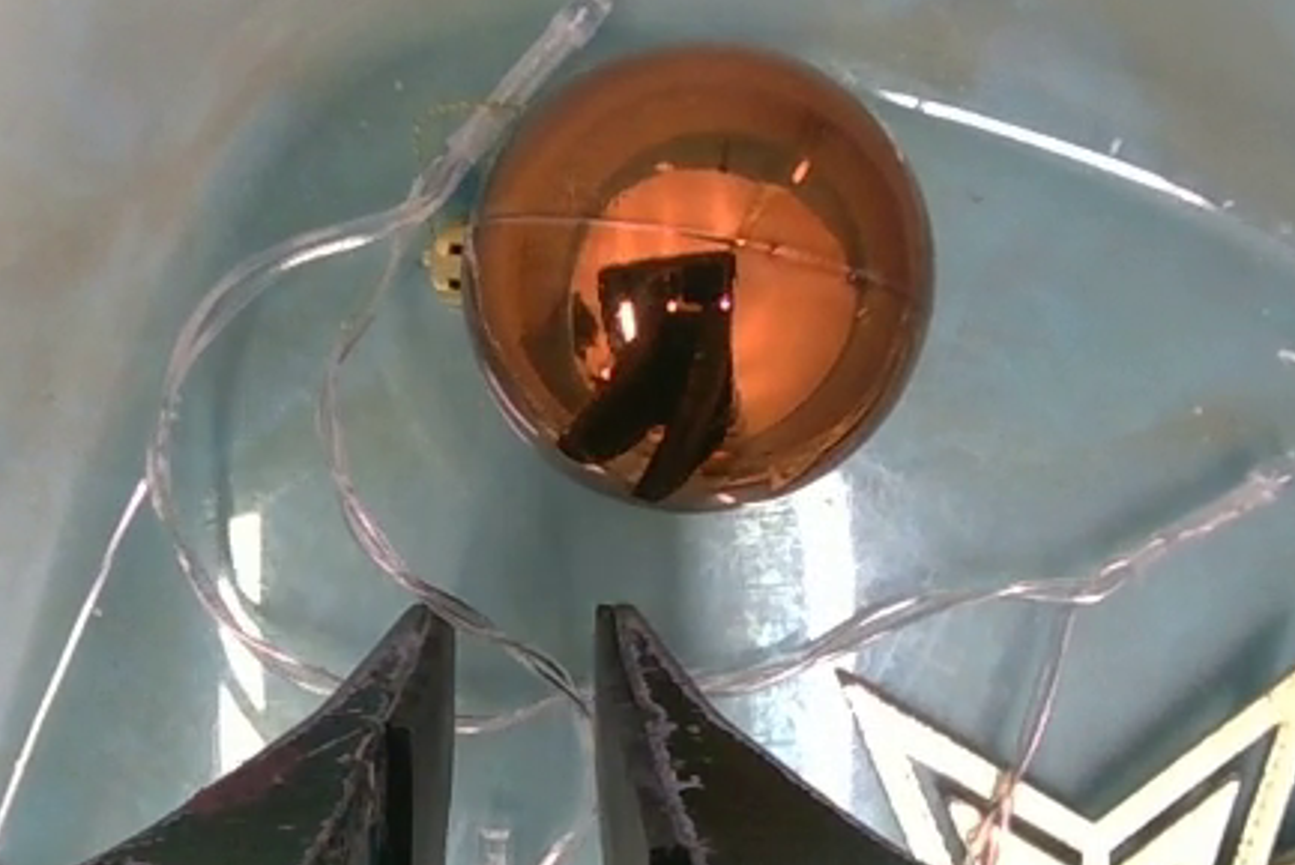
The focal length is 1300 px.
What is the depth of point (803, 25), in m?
0.157
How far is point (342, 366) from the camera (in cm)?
16.3
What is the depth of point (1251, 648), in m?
0.166
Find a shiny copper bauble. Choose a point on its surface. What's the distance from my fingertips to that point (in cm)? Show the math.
Where the fingertips would meet: at (522, 636), depth ≈ 14.9 cm
Shiny copper bauble: at (701, 252), depth ≈ 12.0 cm
Forward = object depth − fingertip depth = 12.0 − 14.9 = -2.9 cm
Right of the fingertips ≈ 1.7 cm
Down from the fingertips ≈ -3.9 cm
Straight-line distance = √(forward² + right² + down²) = √((-2.9)² + 1.7² + (-3.9)²) = 5.1 cm
